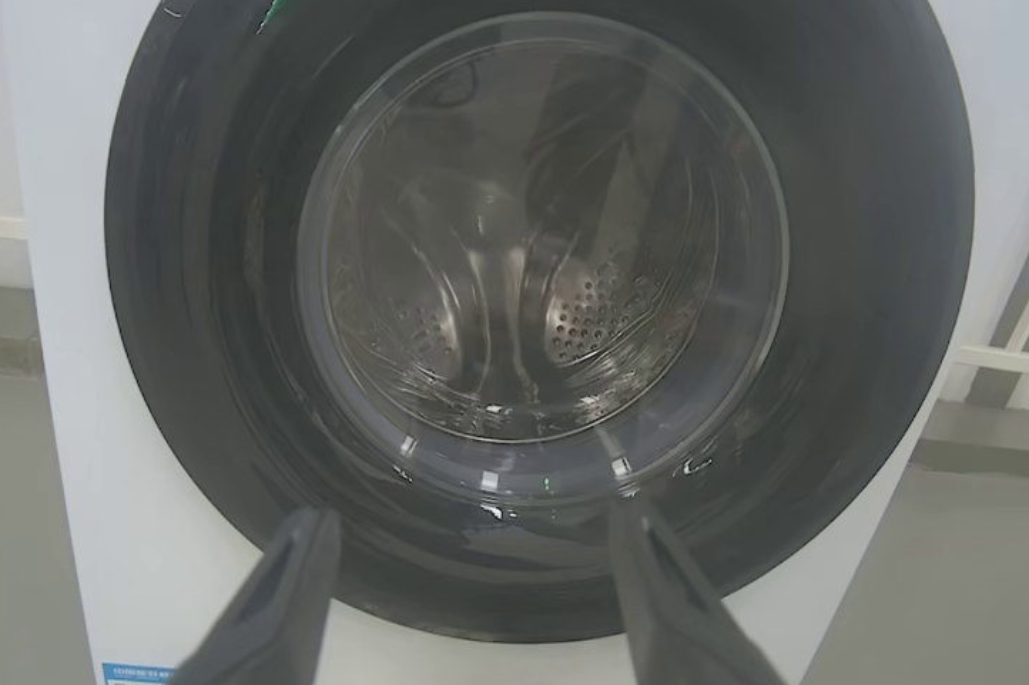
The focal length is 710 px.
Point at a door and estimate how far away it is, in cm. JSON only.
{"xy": [864, 254], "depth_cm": 40.1}
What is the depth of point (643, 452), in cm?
50.1
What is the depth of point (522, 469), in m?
0.521
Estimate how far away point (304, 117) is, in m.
0.369
